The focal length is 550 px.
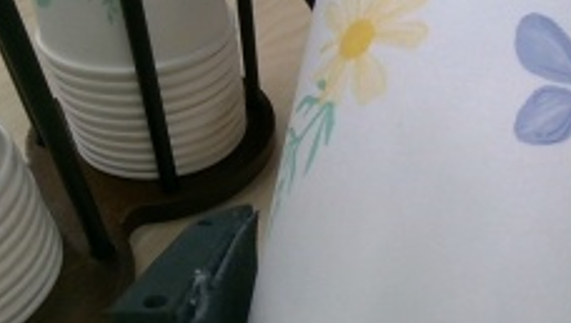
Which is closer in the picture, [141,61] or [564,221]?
[564,221]

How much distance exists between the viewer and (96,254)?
20.3cm

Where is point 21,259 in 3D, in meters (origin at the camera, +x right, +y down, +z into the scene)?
(-0.080, 0.030, 0.180)

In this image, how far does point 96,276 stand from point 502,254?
0.174 metres

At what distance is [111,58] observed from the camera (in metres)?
0.201

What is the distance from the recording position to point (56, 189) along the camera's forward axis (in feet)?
0.765

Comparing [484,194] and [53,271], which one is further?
[53,271]

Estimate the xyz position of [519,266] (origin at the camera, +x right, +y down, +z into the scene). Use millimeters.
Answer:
(23, 10, 50)

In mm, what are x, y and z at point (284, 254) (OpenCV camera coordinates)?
(0, 11, 63)

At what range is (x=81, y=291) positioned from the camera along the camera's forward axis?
0.194 meters

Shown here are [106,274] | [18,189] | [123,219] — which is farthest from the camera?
[123,219]

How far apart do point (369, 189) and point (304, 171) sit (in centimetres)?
1.0

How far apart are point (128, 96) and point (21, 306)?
0.079m

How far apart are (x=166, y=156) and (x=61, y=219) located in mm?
46

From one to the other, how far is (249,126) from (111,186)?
6.6cm

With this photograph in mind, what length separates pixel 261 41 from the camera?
348 mm

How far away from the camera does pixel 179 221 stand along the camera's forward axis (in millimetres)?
232

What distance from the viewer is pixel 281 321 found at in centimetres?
6.0

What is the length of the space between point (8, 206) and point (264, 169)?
0.112 m

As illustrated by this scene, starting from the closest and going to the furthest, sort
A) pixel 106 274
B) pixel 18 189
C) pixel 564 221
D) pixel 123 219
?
pixel 564 221 → pixel 18 189 → pixel 106 274 → pixel 123 219

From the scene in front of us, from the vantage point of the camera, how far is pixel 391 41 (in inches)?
2.42

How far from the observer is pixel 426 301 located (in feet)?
0.166

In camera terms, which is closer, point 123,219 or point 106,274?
point 106,274
